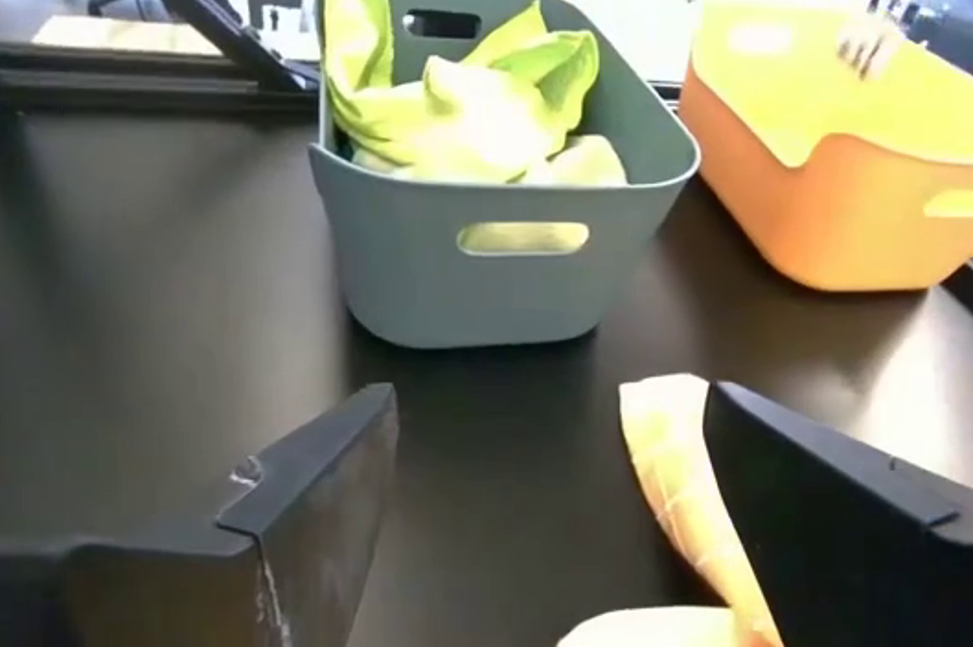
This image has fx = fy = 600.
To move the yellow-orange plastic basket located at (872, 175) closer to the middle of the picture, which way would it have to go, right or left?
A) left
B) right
A
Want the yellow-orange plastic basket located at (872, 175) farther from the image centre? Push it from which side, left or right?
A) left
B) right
A
